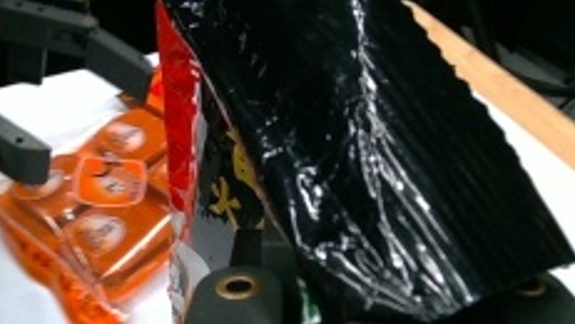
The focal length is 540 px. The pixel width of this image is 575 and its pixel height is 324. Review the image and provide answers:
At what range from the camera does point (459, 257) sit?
66 mm

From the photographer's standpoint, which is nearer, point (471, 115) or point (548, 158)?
point (471, 115)

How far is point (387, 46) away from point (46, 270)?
0.359m

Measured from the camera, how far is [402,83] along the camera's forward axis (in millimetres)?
77

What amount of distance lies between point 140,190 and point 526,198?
14.68 inches

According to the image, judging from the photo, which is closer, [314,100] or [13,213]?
[314,100]

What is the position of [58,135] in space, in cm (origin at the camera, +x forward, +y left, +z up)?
(49.0, 20.5, 2.4)

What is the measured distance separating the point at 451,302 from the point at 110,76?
258 mm

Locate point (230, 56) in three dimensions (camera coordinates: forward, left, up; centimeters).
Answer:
(8.7, 0.9, 1.7)

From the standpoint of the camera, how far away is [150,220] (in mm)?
396

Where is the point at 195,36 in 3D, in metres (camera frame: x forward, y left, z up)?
(0.091, 0.015, 0.021)

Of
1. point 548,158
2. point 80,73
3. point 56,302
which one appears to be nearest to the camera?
point 56,302

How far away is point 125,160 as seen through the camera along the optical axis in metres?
0.437

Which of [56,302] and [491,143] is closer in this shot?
[491,143]

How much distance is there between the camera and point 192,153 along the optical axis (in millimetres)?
150

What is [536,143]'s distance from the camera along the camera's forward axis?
1.577 ft

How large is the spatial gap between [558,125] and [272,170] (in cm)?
51.0

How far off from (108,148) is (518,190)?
1.348 feet

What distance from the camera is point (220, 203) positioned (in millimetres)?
137

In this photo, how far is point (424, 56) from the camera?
8.1 centimetres

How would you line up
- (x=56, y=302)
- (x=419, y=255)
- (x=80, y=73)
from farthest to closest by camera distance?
1. (x=80, y=73)
2. (x=56, y=302)
3. (x=419, y=255)

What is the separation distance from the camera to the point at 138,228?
0.389 m

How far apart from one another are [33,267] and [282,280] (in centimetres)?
35.4
